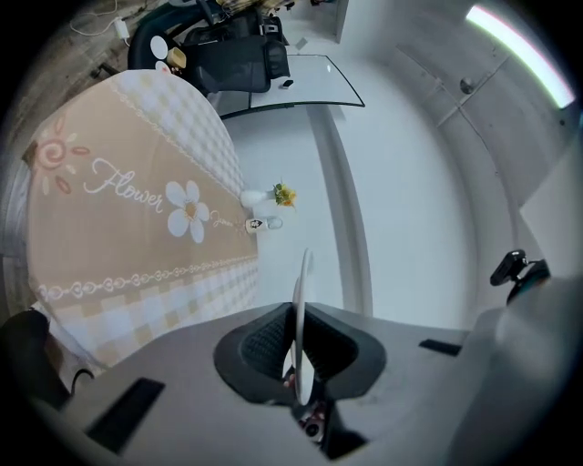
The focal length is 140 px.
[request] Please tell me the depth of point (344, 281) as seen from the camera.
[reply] 88.8 centimeters.
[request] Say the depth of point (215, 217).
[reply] 45.0 centimeters.
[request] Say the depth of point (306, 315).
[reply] 9.0 centimeters.
